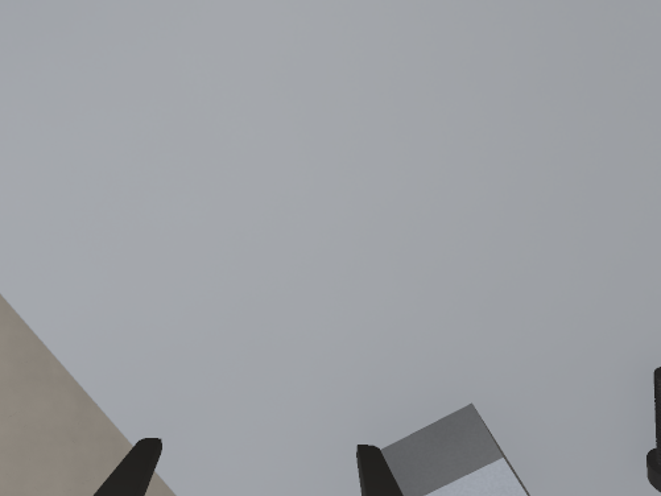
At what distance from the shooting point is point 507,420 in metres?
0.137

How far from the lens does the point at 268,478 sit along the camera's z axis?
0.452 ft

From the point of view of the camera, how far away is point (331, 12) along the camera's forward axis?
3.82 inches

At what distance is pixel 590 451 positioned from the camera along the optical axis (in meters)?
0.143

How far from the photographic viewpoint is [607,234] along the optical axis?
0.392 feet

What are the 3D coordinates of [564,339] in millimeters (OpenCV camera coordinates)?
(63, 25, 129)

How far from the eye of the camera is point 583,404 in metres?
0.137

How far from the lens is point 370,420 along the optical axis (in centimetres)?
13.3

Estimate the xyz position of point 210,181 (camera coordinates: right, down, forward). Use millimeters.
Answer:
(-30, -16, 107)

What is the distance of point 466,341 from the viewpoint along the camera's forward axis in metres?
0.127

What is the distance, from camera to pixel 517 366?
13.1cm
